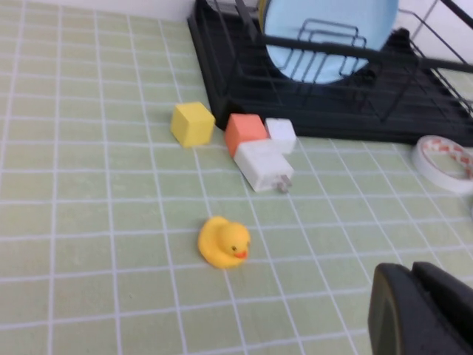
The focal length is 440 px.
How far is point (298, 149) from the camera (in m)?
0.557
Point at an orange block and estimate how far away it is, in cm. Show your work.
Position in the image: (244, 127)
Endpoints: (224, 139), (260, 120)
Span in pixels = √((260 − 224)² + (139 − 120)²) = 41 px
Real span ≈ 4.7 cm
Depth = focal length × real span / span in pixels = 440 × 4.7 / 41 = 50.4 cm
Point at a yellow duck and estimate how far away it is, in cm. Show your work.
Position in the image: (224, 242)
Endpoints: (215, 266), (232, 222)
Span in pixels = √((232 − 215)² + (266 − 222)²) = 47 px
Real span ≈ 4.2 cm
Depth = focal length × real span / span in pixels = 440 × 4.2 / 47 = 39.3 cm
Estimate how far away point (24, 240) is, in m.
0.373
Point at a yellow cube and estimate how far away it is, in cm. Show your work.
Position in the image: (193, 122)
Endpoints: (192, 102), (192, 146)
Span in pixels = 146 − 102 = 44 px
Real span ≈ 4.9 cm
Depth = focal length × real span / span in pixels = 440 × 4.9 / 44 = 49.0 cm
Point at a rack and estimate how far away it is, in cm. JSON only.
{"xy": [334, 109], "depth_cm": 60.7}
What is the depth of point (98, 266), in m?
0.372
